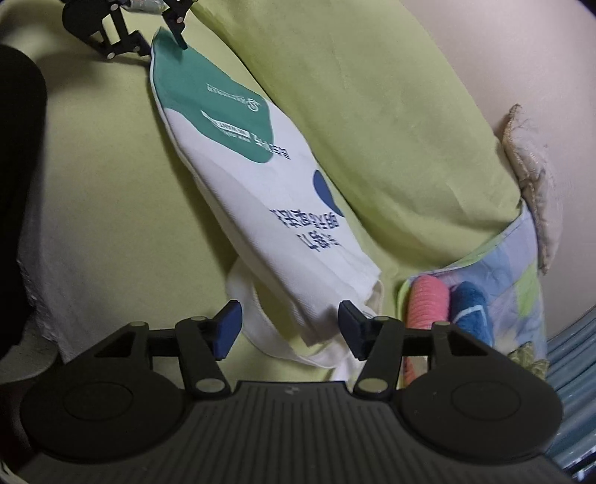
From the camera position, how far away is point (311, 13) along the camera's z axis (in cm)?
48.8

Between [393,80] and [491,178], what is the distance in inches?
13.03

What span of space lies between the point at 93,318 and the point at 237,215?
10.0cm

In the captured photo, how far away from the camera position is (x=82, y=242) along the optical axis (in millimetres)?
117

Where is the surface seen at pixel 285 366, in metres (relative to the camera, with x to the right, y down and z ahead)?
(-0.005, 0.092, 0.191)

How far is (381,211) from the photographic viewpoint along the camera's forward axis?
2.070ft

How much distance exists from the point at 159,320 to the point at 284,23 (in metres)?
0.683

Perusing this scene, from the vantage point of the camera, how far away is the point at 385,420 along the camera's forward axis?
0.148 feet

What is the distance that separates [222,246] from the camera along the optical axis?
19.2cm

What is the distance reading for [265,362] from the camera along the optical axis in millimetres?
180

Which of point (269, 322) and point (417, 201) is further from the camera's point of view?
point (417, 201)

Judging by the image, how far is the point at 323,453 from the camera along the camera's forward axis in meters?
0.038

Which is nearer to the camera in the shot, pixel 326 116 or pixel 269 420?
pixel 269 420

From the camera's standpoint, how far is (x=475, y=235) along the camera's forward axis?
575 millimetres

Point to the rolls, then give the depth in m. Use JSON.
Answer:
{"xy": [428, 302], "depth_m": 0.513}

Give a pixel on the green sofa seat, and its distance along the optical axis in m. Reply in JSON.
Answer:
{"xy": [111, 178], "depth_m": 0.142}

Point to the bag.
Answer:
[260,194]

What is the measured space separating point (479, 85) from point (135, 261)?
37.65 inches

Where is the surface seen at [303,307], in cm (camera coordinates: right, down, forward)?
(0.6, 3.5, 14.8)

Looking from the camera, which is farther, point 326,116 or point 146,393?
point 326,116
